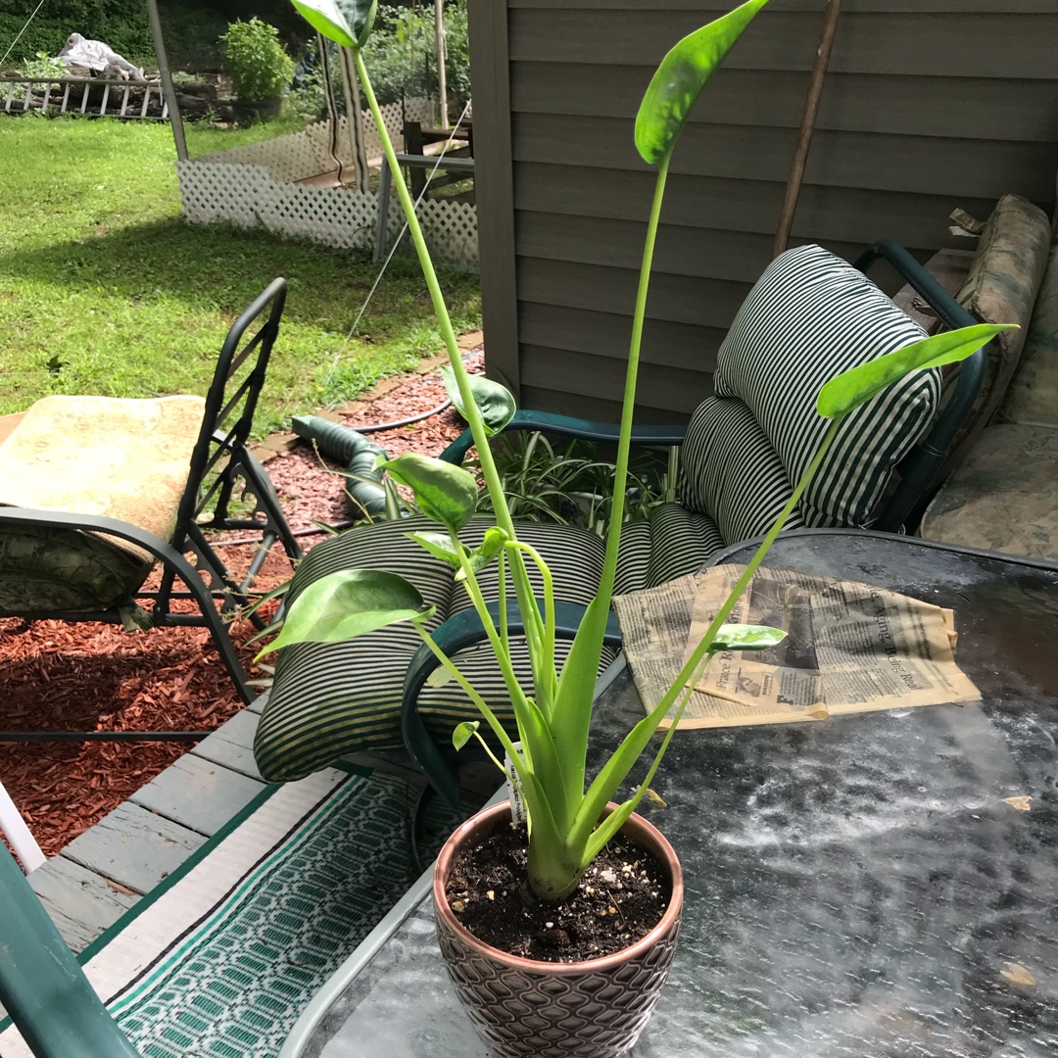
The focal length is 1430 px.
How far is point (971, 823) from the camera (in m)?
1.111
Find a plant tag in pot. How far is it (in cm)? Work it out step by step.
Location: (514, 790)
Endpoints: (511, 744), (518, 822)
Size in the image = √((518 − 511)² + (822 − 744)²) = 78 px
Physical size ≈ 5.5 cm
Distance = focal length × physical size ÷ size in the image = 1430 × 5.5 ÷ 78 = 100.8 cm
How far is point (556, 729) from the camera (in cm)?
95.4
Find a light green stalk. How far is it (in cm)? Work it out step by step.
Location: (459, 370)
Endpoints: (359, 53), (544, 698)
Size in the image = √((544 − 359)² + (698 − 53)²) = 671 px
Physical size ≈ 44.7 cm
Distance = focal length × physical size ÷ size in the image = 1430 × 44.7 ÷ 671 = 95.3 cm
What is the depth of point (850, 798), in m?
1.132
